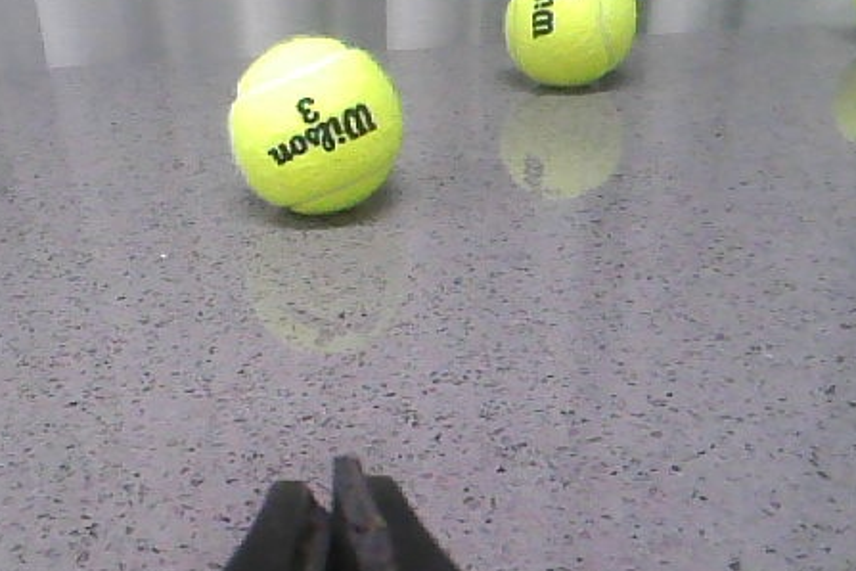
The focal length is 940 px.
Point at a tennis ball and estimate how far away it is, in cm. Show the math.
Location: (316, 125)
Opposite edges: (315, 37), (315, 213)
Span in pixels = 213 - 37 = 176 px
Real span ≈ 6.6 cm
Distance = focal length × real span / span in pixels = 940 × 6.6 / 176 = 35.2 cm
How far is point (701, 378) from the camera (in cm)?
25.7
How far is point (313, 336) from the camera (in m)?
0.291
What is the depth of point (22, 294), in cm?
33.2
